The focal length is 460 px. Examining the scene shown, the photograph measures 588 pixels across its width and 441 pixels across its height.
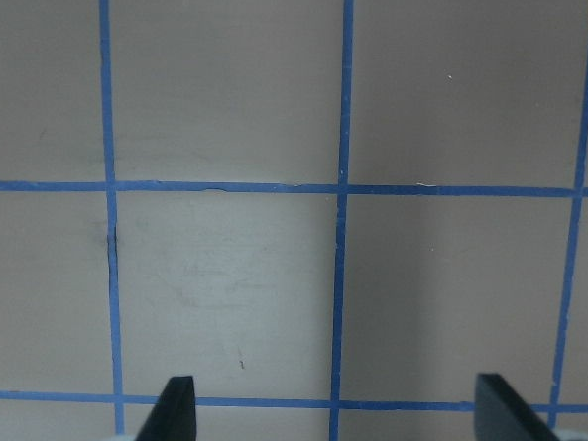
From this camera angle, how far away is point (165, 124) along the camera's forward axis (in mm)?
466

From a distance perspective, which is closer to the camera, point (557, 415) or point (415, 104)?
point (415, 104)

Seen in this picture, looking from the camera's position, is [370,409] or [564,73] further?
[370,409]

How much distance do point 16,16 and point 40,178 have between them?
16.2cm

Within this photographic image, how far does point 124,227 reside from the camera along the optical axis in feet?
1.583

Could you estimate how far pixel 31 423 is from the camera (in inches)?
20.39

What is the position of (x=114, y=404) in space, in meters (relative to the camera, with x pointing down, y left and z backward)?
(0.205, 0.200, -0.512)

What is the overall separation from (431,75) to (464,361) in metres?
0.302

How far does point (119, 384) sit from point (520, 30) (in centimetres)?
55.6

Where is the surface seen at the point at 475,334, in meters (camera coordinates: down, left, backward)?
(0.122, -0.194, -0.490)

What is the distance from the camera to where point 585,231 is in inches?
18.53

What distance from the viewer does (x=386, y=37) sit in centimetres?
44.8

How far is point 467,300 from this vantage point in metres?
0.484

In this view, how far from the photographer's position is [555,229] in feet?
1.546

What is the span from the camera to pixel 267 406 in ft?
1.667

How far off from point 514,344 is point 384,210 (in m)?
0.203

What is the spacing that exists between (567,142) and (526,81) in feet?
0.245

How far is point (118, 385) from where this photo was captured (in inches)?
20.02

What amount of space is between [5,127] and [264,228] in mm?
284

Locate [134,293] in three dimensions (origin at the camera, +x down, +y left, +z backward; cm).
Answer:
(7.9, 17.1, -49.2)

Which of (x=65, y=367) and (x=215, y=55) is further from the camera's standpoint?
(x=65, y=367)
